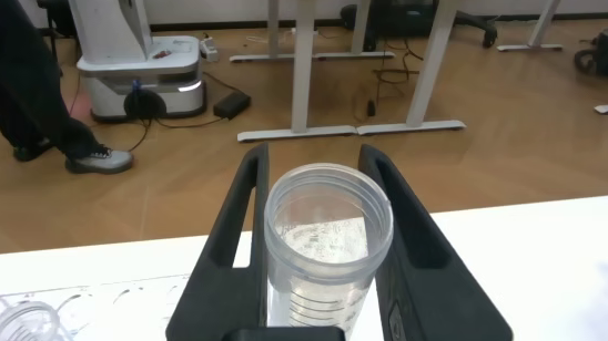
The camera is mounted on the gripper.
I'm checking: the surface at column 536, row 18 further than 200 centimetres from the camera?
yep
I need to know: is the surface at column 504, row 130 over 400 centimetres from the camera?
nope
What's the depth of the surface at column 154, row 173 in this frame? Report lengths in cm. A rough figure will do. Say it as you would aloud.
one hundred fifty-one centimetres
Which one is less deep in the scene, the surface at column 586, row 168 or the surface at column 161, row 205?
the surface at column 161, row 205
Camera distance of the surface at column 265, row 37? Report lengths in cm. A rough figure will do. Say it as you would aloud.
two hundred eighty-seven centimetres
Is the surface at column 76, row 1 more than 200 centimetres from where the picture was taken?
nope
